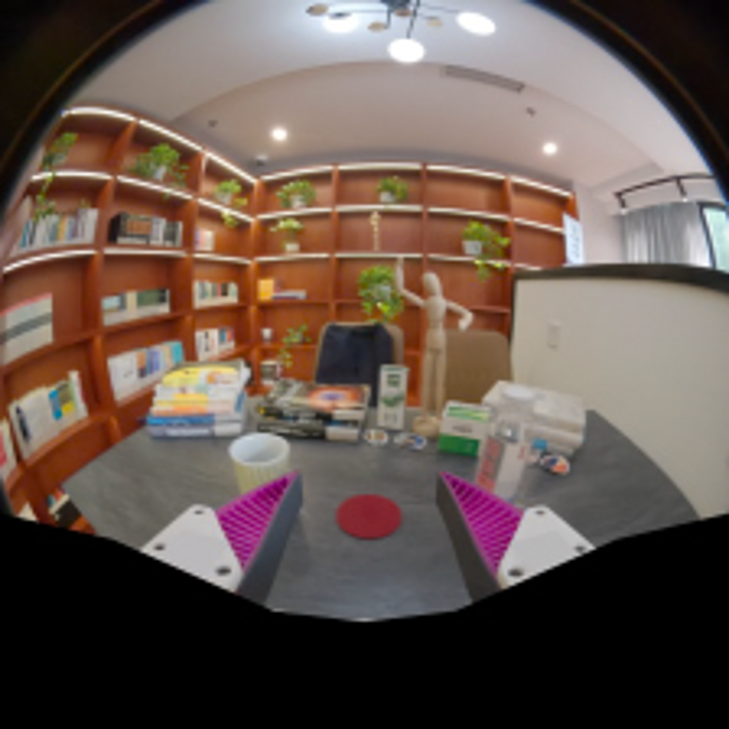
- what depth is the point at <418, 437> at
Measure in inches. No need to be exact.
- That's 22 inches.
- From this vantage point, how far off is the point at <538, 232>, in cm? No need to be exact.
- Somewhere near 215 centimetres.
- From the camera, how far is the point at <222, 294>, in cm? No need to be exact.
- 229 centimetres or so.
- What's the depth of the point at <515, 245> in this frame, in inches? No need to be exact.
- It's about 88 inches away.
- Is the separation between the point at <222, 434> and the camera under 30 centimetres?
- no
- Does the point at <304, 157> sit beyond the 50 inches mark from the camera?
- yes
